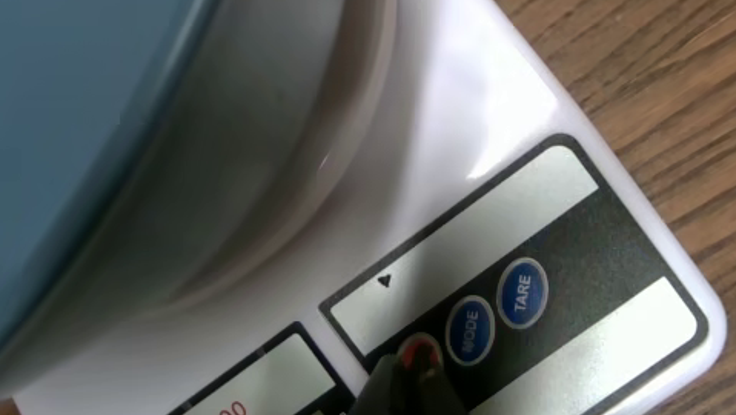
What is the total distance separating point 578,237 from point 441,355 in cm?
4.0

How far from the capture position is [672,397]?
11.5cm

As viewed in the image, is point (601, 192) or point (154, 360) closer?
point (601, 192)

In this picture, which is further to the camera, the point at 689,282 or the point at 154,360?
the point at 154,360

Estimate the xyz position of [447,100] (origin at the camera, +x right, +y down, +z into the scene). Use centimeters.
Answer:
(1.8, -2.4, 11.2)

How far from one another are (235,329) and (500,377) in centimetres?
6.2

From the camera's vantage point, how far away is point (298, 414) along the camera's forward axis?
118mm

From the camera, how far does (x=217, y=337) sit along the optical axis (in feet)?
0.399

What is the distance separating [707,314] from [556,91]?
59 mm

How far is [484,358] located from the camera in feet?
0.361

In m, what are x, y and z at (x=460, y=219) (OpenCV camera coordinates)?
(0.021, 0.003, 0.110)

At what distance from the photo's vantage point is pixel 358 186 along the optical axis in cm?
11.5

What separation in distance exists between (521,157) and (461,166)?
0.013m

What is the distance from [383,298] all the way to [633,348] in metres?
0.057

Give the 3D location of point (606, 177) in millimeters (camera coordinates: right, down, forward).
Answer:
(52, -7, 104)

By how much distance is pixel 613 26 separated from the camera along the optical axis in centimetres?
12.5

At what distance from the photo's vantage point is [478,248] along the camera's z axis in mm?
110

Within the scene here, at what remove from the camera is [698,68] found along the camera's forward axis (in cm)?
11.9

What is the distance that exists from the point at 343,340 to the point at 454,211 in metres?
0.039

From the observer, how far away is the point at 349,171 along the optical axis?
0.376 ft
